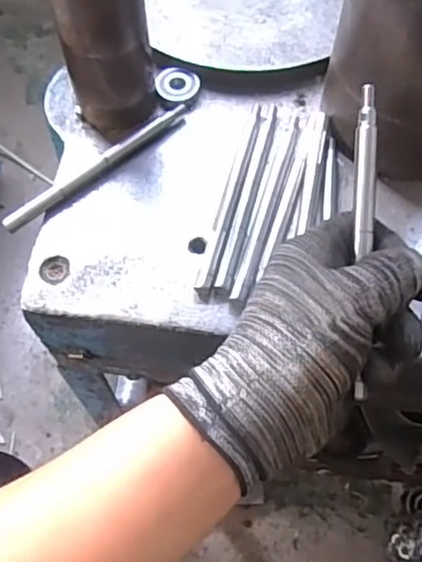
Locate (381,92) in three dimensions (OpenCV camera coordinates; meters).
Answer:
(0.111, -0.123, 0.399)

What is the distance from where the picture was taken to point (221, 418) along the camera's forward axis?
0.924ft

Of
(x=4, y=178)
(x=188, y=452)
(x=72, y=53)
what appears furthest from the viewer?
(x=4, y=178)

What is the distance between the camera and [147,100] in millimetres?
489

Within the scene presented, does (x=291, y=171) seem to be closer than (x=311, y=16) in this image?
Yes

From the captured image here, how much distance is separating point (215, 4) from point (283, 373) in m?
0.369

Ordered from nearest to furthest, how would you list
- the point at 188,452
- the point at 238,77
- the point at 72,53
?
the point at 188,452 < the point at 72,53 < the point at 238,77

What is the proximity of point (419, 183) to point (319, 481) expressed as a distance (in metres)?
0.467

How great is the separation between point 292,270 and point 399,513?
0.583 m

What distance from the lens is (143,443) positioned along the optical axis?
0.934 ft

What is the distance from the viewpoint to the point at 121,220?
0.461 meters

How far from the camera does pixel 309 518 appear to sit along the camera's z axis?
782 millimetres

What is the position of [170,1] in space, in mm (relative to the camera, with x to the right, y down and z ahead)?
(-35, -240, 522)

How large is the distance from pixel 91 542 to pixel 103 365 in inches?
9.52

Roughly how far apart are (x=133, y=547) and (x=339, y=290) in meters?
0.145

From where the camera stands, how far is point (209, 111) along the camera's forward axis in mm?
500

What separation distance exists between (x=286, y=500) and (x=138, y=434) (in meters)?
0.553

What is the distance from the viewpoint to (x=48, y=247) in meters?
0.449

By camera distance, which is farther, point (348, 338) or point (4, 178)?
point (4, 178)

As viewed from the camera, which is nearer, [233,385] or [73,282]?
[233,385]

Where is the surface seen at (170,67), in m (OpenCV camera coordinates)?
(-0.033, -0.175, 0.502)

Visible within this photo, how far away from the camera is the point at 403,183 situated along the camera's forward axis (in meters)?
0.466

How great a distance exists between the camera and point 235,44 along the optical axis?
19.81 inches
